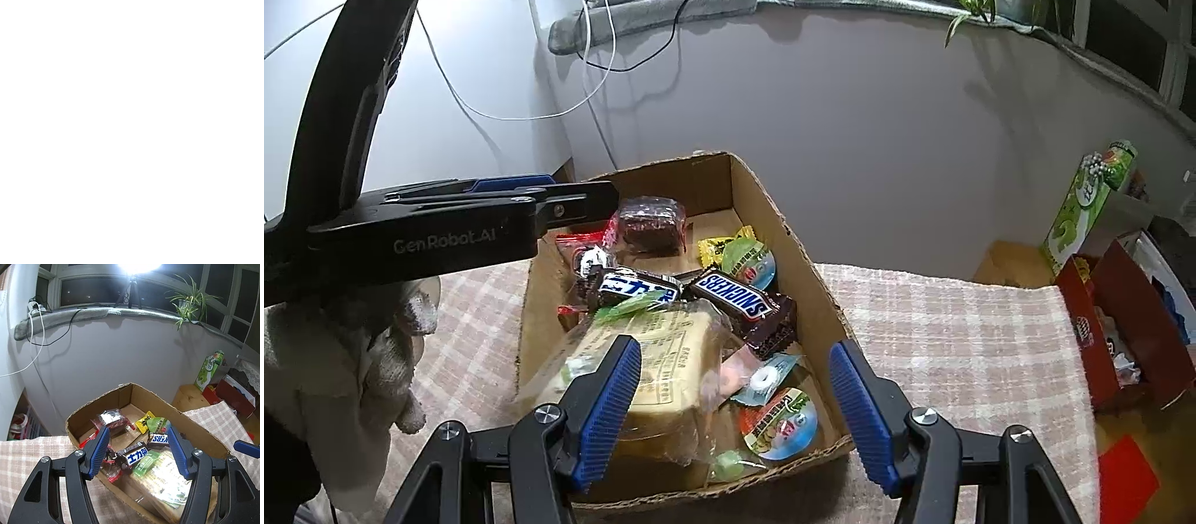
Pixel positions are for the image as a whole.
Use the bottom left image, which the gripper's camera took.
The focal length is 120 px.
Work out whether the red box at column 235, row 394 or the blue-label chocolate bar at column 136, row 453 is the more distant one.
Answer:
It's the red box.
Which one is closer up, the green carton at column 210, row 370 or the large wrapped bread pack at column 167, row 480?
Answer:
I'd say the large wrapped bread pack.
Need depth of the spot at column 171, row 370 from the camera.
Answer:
0.681 meters.
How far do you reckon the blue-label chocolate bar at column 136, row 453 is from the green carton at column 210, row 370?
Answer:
About 0.758 meters, straight-line.
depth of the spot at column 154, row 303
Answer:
1.007 meters, roughly.
